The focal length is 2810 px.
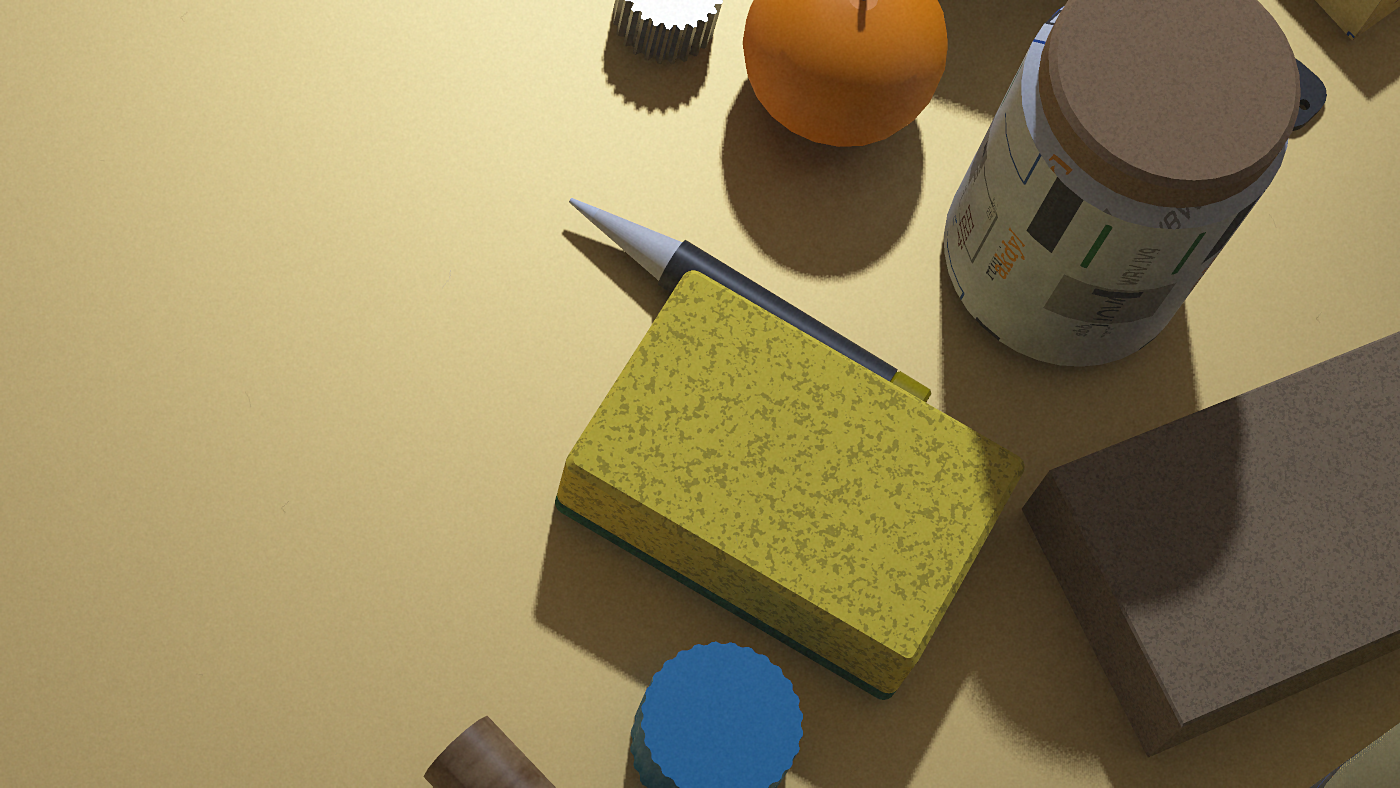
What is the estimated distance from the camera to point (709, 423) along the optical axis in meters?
0.81

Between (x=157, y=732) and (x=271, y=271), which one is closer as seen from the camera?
(x=157, y=732)

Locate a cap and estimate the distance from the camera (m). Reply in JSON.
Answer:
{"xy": [716, 721], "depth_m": 0.784}

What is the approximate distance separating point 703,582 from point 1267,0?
11.34 inches

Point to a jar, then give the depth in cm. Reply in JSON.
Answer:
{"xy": [1119, 171], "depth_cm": 75.8}

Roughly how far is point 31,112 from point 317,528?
0.522 feet

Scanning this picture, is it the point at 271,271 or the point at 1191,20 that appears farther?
the point at 271,271

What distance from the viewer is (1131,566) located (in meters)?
0.81

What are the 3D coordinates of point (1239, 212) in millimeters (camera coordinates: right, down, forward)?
(150, -50, 779)

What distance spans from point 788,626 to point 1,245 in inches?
10.23

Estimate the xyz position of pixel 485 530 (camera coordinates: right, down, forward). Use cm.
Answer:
(-6.3, 4.0, 82.3)

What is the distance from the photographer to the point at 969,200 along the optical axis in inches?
33.11

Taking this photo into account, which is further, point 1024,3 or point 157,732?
point 1024,3

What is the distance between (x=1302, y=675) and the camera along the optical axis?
0.81 meters

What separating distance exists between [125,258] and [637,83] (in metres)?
0.17

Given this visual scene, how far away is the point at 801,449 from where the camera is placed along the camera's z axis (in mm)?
807

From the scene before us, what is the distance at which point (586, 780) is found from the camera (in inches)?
31.47

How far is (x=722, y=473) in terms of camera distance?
801mm

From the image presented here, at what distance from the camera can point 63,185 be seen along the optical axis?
0.85m
